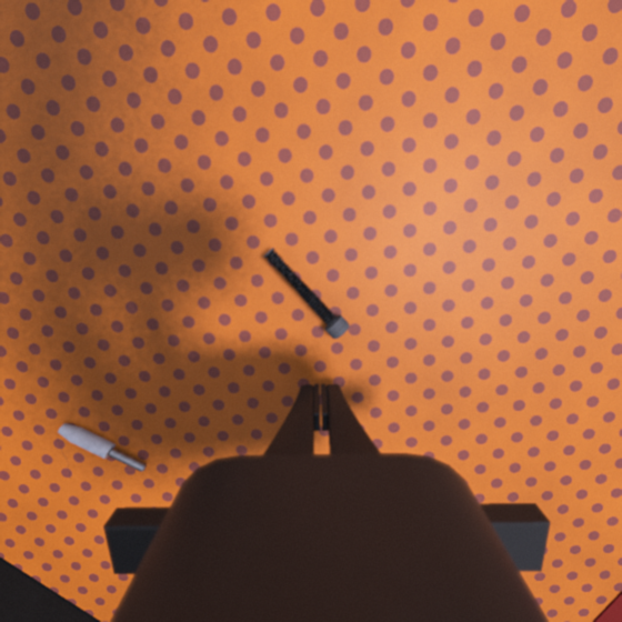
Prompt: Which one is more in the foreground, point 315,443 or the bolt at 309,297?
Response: the bolt at 309,297

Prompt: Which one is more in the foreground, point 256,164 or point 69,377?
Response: point 256,164

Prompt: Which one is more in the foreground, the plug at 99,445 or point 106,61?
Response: point 106,61

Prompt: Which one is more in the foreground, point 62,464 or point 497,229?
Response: point 497,229

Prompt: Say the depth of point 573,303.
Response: 13.7 cm

